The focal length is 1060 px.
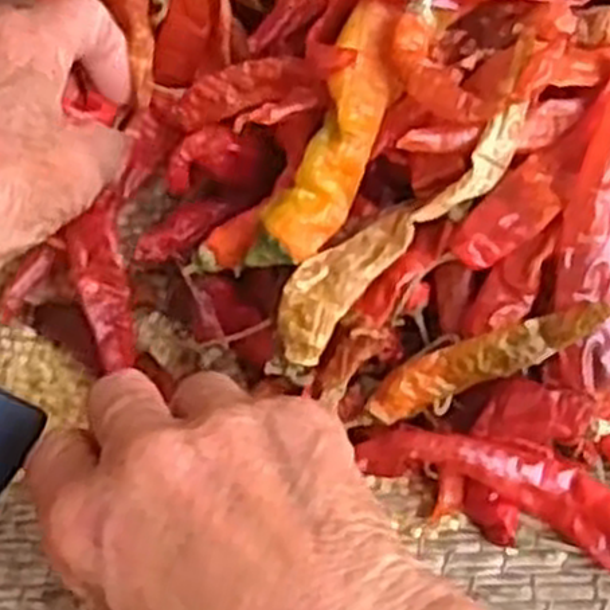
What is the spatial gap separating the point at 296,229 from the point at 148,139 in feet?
0.359

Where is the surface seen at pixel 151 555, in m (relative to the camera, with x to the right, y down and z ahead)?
(-0.035, 0.058, 0.248)

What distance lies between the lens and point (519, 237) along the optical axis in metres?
0.322

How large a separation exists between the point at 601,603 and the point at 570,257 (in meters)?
0.111

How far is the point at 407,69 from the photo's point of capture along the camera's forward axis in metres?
0.329

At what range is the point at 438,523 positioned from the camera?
1.147 ft

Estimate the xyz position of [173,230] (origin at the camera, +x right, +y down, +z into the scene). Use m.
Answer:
(-0.045, -0.026, 0.379)

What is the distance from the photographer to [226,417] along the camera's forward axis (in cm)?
26.6

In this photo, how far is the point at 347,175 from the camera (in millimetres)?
333

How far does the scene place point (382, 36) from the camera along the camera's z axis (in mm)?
345

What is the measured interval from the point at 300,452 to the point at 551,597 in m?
0.120

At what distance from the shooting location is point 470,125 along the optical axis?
322 mm

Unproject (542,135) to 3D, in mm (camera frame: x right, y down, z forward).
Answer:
(76, -54, 335)

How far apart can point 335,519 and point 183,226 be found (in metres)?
0.160

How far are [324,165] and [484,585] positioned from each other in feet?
0.470

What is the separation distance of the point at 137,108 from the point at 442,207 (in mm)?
134

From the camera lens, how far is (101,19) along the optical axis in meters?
0.377

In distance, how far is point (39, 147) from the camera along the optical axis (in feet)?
1.083
